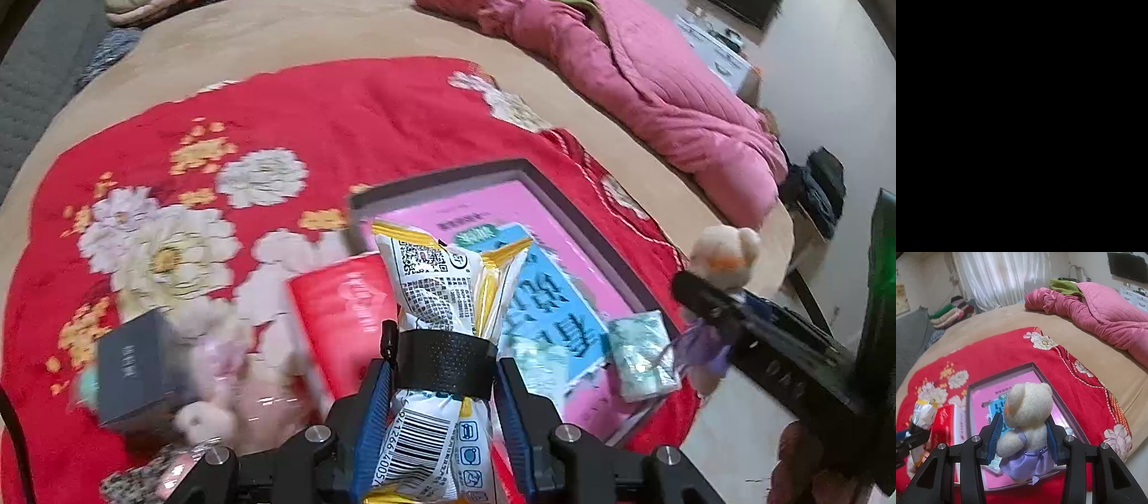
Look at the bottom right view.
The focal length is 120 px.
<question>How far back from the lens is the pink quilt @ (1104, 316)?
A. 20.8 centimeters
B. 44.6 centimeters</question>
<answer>B.</answer>
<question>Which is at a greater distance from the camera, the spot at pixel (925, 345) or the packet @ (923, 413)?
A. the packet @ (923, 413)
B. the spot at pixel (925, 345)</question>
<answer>B.</answer>
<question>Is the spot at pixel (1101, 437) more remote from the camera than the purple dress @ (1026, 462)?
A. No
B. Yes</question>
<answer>B.</answer>
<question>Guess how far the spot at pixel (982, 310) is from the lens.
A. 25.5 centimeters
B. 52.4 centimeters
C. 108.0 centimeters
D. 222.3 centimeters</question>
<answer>D.</answer>
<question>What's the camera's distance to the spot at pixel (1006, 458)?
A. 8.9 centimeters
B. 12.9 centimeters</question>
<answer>A.</answer>
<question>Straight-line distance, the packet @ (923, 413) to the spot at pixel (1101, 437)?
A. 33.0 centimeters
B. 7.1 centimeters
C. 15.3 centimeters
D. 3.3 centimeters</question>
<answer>A.</answer>
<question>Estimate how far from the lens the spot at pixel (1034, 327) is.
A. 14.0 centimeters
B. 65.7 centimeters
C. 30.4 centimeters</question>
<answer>B.</answer>
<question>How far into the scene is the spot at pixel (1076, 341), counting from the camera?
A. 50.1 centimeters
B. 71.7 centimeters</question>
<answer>A.</answer>
